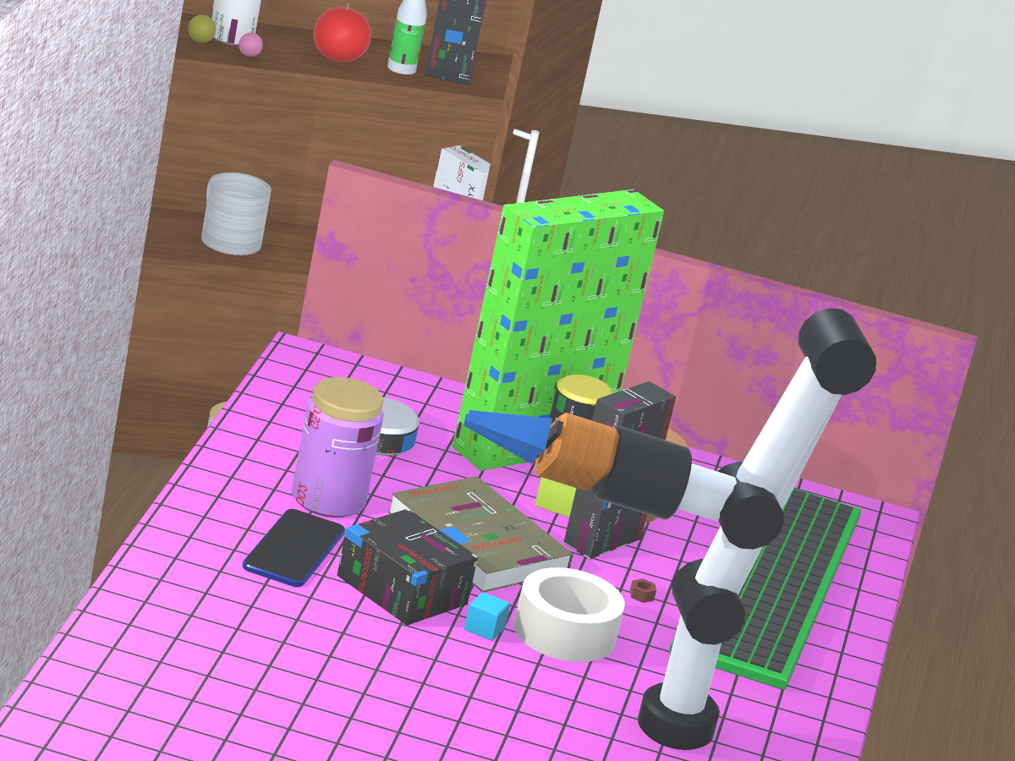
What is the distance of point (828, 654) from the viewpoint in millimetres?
3529

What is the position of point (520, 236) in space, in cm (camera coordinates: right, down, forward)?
(1.5, -16.1, 362.7)

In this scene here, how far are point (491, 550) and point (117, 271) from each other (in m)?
0.641

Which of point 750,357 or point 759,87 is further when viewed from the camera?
point 759,87

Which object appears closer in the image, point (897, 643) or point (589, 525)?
point (589, 525)

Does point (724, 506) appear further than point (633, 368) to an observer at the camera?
No

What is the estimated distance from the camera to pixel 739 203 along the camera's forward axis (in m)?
6.189

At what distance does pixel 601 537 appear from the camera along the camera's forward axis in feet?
11.836

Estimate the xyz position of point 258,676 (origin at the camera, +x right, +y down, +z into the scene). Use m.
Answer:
(-0.250, 0.298, 3.267)

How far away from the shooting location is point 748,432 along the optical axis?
4.068 meters

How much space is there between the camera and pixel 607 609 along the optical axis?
134.86 inches

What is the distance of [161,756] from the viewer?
3.110 metres

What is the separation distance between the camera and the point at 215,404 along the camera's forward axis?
5.027m

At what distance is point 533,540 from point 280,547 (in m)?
0.285

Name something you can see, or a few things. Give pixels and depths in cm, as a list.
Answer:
- book (485,530): 357.3 cm
- jar (338,447): 353.6 cm

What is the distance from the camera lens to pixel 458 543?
346.1cm

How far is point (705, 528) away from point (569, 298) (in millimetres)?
308

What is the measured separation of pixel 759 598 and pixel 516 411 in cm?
37.0
